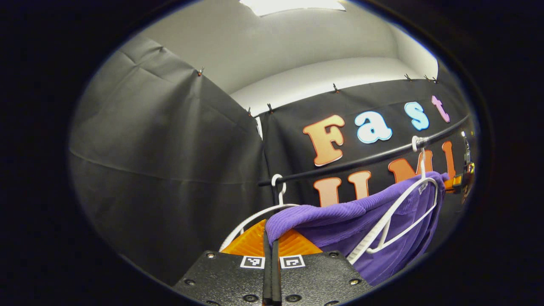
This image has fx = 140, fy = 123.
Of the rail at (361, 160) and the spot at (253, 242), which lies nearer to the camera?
The spot at (253, 242).
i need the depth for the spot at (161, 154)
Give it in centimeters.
29.8 cm.
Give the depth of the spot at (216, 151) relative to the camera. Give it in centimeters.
54.2 cm.
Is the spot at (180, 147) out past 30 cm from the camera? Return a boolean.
True
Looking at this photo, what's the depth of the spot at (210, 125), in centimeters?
55.1 cm.
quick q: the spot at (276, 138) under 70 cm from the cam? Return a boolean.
False
